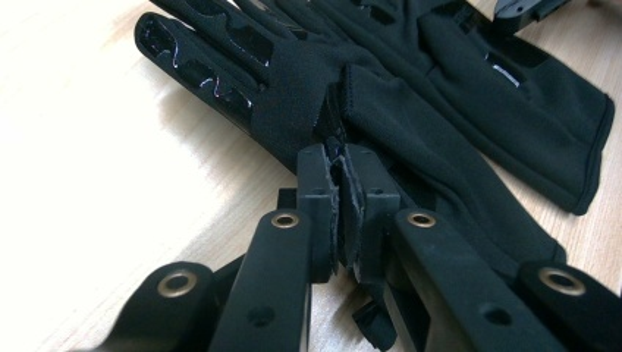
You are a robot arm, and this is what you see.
- Checking: how far is pixel (x=201, y=217) from my camera right now, in m? A rough figure will do. Tell me briefly.
- 0.13 meters from the camera.
- Need depth of pixel (x=154, y=258) from the camera. (in m) A rough figure will do. Tell me briefly.
- 0.12 meters or so.
- pixel (x=2, y=228) further from lens than pixel (x=578, y=49)
- No.
- Tell me the distance from the camera to pixel (x=322, y=77). (in m) A rough figure will do. Tell me briefly.
- Looks like 0.13 meters.
- From the camera, how far is pixel (x=316, y=310), in m? A rough figure will do. Tell me briefly.
- About 0.12 meters from the camera.
- Please report the distance between the lens and pixel (x=311, y=109). (in m) A rough figure will do. Tell me briefly.
- 0.12 meters, roughly.
